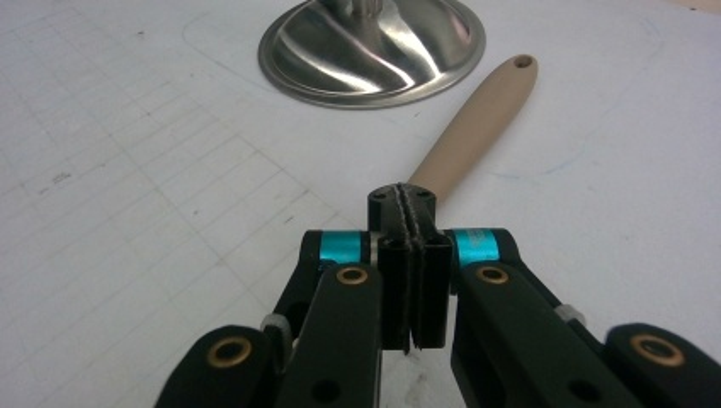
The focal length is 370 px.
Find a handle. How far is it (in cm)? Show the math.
Pixel: (487, 114)
Opposite edges: (459, 110), (497, 139)
Apparent span = √((497 − 459)² + (139 − 110)²) = 48 px
Actual span ≈ 2.2 cm
Depth = focal length × actual span ÷ apparent span = 370 × 2.2 ÷ 48 = 17.0 cm
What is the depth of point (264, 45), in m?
0.244
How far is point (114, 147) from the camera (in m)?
0.197
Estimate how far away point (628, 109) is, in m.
0.183
